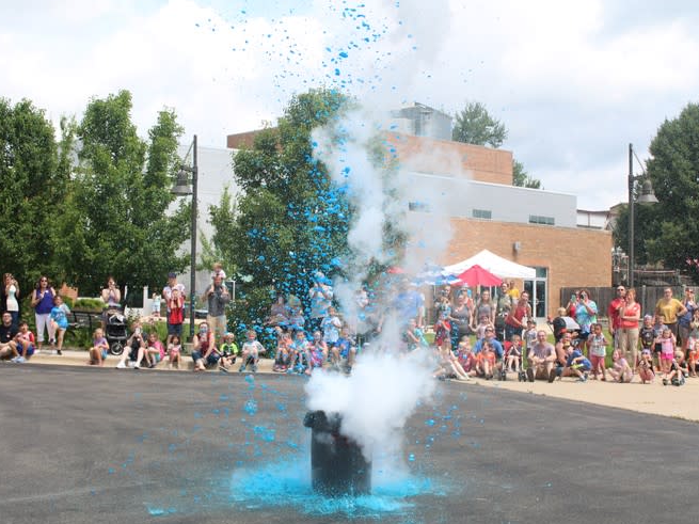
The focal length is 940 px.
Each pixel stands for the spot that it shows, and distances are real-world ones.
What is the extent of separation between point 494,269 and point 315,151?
21743 mm

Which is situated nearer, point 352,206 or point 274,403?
point 352,206

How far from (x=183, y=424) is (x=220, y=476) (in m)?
3.26

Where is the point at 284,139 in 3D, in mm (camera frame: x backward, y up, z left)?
(-23297, 3054, 1621)

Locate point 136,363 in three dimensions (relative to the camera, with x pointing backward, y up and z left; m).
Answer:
(-19.65, -2.13, 4.49)

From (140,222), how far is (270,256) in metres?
6.09

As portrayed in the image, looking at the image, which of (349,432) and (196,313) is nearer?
(349,432)

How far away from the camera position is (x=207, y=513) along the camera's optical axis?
6.78 m

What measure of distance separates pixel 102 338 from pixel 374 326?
45.1ft

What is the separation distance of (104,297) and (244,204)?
4.17 m

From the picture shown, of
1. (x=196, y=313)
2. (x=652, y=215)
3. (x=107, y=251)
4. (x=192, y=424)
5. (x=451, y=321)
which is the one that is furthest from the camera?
(x=652, y=215)

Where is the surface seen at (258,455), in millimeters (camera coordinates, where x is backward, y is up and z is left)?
(-9199, -1895, 890)

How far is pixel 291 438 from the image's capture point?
10.2 meters

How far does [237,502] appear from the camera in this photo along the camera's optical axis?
7168mm

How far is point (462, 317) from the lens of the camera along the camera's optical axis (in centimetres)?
2113

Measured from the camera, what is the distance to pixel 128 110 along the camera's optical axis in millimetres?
27426

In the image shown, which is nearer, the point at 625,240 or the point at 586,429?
the point at 586,429

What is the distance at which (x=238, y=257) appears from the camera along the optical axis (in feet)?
76.1

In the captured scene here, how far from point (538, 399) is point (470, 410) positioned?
6.93 ft

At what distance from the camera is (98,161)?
26.4 m

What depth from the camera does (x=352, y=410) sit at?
24.0 feet

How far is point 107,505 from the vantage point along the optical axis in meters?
7.04

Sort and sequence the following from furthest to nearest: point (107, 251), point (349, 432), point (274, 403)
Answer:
point (107, 251) → point (274, 403) → point (349, 432)
